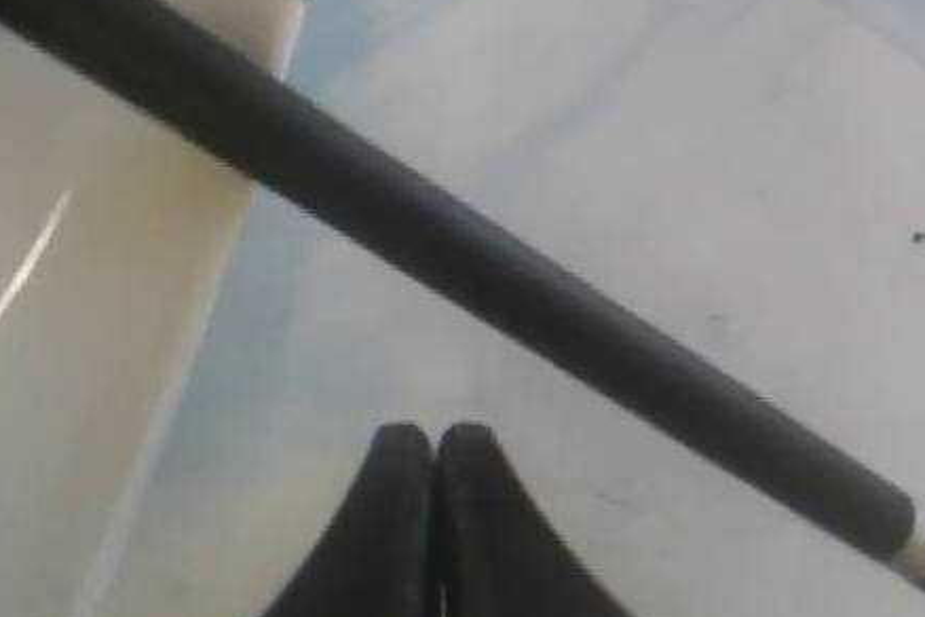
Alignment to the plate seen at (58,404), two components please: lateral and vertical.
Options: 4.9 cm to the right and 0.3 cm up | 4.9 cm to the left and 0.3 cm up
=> 4.9 cm to the left and 0.3 cm up
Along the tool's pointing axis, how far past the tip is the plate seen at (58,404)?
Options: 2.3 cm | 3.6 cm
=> 2.3 cm
